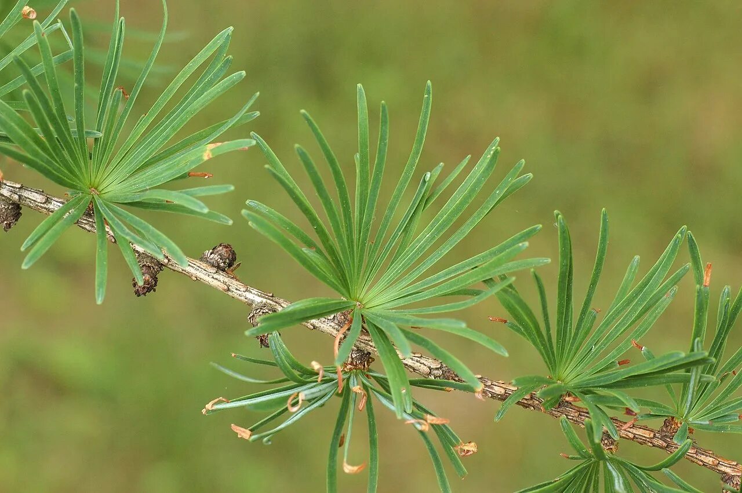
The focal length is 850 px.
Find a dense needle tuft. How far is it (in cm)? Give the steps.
Position in the image: (391, 245)
Edge pixels: (254, 138), (504, 349)
Size in the image = √((504 − 254)² + (349 − 138)²) = 327 px
Physical size ≈ 3.8 cm
Depth = focal length × physical size / size in the image = 850 × 3.8 / 327 = 9.9 cm
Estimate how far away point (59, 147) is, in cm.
9.6
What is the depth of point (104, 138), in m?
0.103
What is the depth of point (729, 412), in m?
0.104
